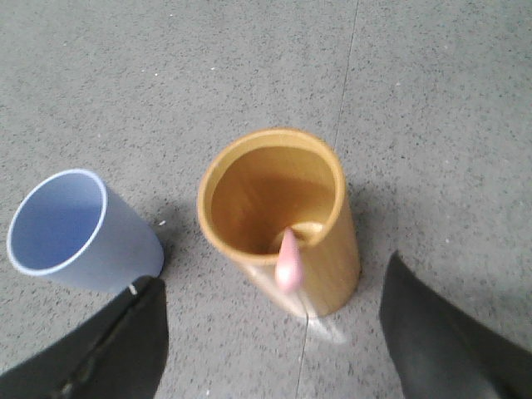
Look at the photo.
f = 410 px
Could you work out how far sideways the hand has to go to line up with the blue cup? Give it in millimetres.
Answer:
159 mm left
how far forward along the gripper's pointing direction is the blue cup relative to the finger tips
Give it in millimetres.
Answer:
about 205 mm
